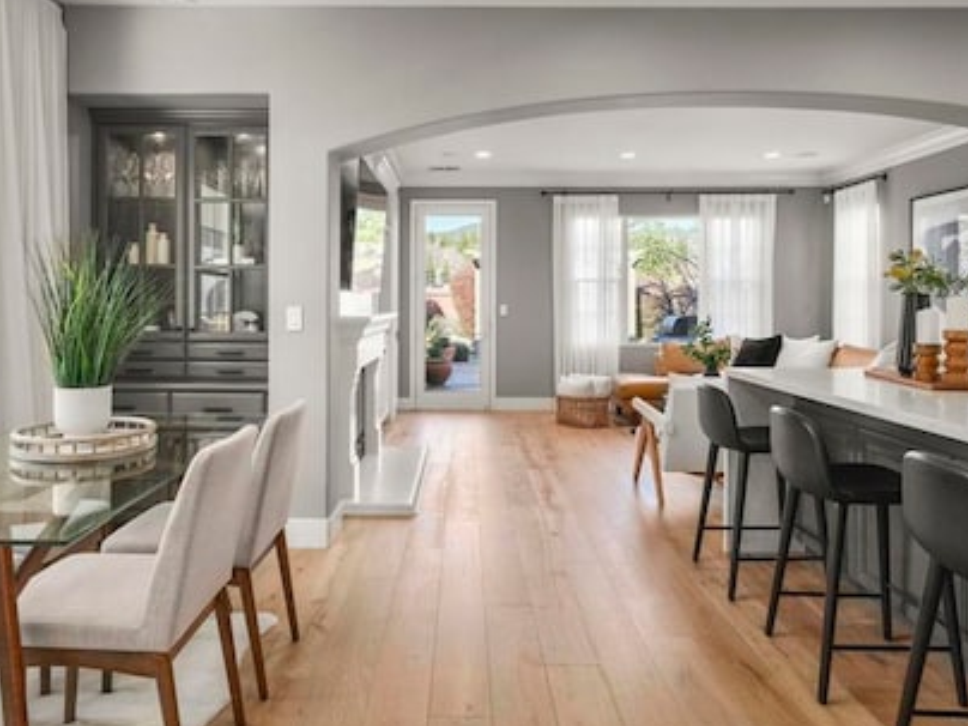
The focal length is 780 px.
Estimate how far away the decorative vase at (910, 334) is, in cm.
327.7
